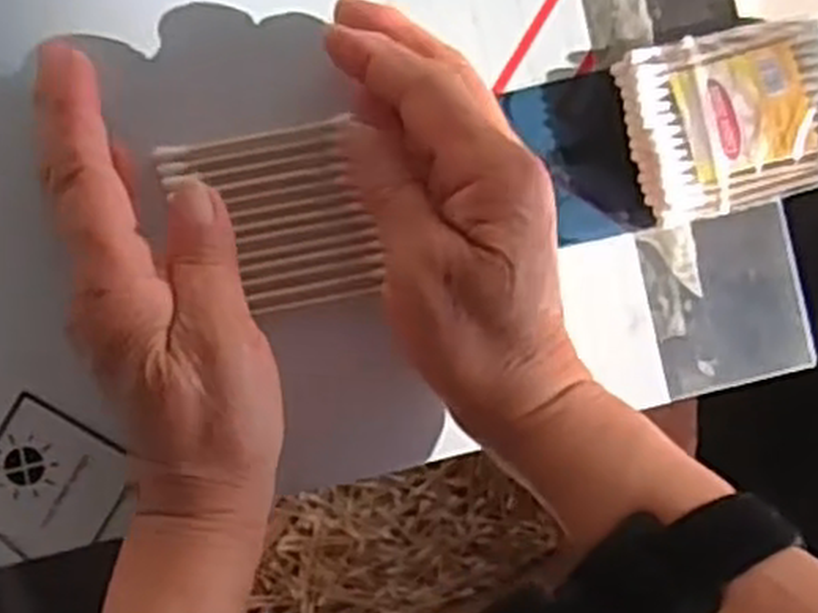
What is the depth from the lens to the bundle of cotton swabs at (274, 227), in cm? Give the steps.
Opposite edges: (154, 170), (349, 129)
Actual size across the view ≈ 7.1 cm
Apparent size = √((349 - 154)² + (170 - 129)²) = 199 px
Focal length ≈ 1030 px
Depth = focal length × actual size / apparent size = 1030 × 7.1 / 199 = 36.7 cm
